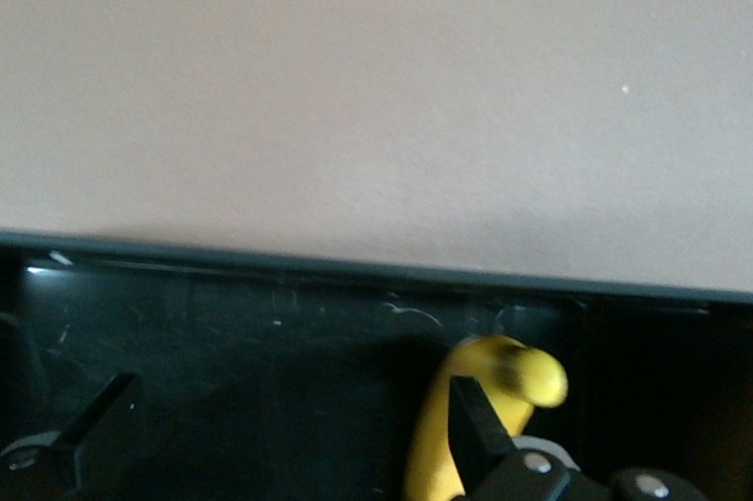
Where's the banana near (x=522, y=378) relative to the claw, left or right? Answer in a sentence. Pretty sure it's right.
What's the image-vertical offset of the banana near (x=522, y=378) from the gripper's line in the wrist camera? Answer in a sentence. Move 0.6 centimeters up.
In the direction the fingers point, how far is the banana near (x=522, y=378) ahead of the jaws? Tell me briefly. Roughly 0.7 centimeters.
